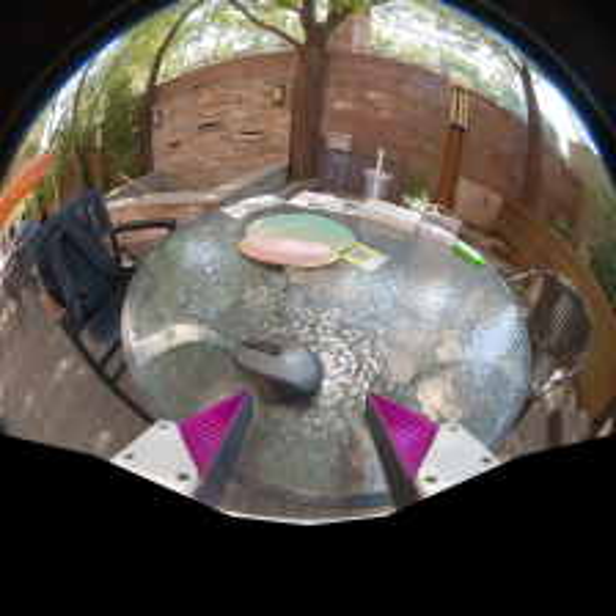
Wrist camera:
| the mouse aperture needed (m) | 0.06 |
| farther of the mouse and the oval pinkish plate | oval pinkish plate |
